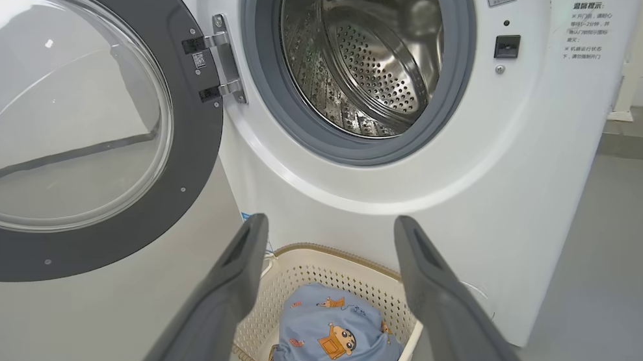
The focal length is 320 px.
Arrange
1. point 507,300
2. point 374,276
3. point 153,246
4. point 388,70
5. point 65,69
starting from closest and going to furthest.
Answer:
point 65,69
point 507,300
point 374,276
point 388,70
point 153,246

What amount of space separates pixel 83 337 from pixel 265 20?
27.87 inches

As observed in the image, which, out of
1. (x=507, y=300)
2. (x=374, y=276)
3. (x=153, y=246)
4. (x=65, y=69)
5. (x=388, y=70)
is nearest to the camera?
(x=65, y=69)

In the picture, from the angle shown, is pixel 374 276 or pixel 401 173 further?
pixel 374 276

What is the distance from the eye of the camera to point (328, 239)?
1.922 ft

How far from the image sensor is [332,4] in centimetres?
69.0

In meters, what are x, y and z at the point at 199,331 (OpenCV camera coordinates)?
(-0.024, 0.030, 0.062)

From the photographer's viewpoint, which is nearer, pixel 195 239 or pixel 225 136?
pixel 225 136

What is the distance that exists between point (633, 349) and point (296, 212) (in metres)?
0.572

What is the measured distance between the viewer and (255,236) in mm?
90

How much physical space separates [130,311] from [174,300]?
0.097 m

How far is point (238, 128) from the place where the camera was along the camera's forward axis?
0.557 meters

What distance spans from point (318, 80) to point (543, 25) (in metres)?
0.500

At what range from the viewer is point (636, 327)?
0.491m

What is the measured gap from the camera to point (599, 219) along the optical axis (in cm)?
69.8

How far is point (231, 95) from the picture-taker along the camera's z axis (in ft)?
1.745

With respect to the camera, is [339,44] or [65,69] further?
[339,44]

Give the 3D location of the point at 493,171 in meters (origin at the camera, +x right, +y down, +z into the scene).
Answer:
(0.193, -0.010, 0.354)

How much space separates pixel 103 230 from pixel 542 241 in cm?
57.6

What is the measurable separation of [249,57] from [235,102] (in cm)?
9.1

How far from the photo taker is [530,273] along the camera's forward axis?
0.396m

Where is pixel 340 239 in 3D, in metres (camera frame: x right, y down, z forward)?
(0.034, 0.106, 0.566)

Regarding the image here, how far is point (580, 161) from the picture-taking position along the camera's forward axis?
0.995ft
